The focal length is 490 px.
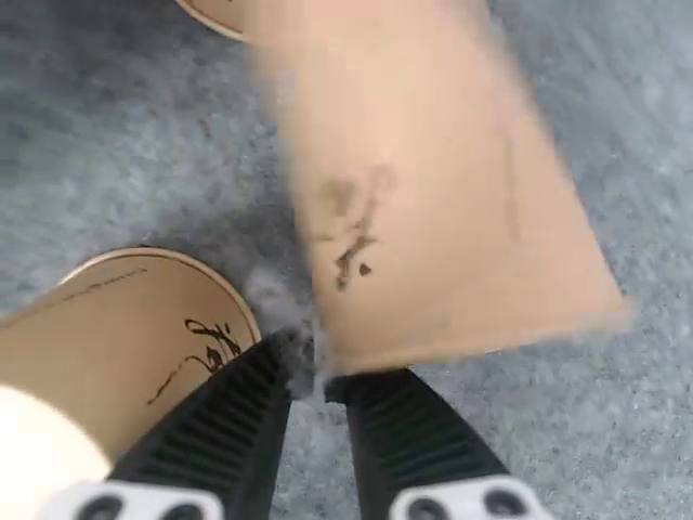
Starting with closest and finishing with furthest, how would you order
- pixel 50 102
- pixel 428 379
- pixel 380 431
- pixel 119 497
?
pixel 119 497 → pixel 380 431 → pixel 50 102 → pixel 428 379

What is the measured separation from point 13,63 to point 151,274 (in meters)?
0.078

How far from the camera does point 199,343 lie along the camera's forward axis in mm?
128

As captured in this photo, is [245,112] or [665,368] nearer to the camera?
[245,112]

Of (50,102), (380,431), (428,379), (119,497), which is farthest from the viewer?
(428,379)

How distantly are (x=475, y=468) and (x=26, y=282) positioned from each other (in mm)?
149

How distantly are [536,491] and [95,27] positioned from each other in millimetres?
232

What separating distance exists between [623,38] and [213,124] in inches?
5.84

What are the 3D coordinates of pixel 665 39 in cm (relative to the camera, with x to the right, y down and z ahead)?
(11.4, -8.2, 18.0)

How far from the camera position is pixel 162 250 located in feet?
0.531

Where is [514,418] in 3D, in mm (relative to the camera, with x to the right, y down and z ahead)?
(63, 62, 193)

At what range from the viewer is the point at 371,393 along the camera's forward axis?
110mm

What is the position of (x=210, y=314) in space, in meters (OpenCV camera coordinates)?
(-0.043, 0.016, 0.143)

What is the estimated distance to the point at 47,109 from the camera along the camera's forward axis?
152 millimetres

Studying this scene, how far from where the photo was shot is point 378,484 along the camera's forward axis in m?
0.086

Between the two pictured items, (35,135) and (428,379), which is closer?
(35,135)

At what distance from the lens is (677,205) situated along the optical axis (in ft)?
0.622

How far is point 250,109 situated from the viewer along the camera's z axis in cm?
16.0

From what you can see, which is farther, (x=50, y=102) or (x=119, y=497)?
(x=50, y=102)

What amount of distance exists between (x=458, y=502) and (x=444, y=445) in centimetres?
1.5

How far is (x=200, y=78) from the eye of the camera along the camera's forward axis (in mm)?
157

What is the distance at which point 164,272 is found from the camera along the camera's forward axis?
14.8cm

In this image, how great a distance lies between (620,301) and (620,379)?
3.3cm
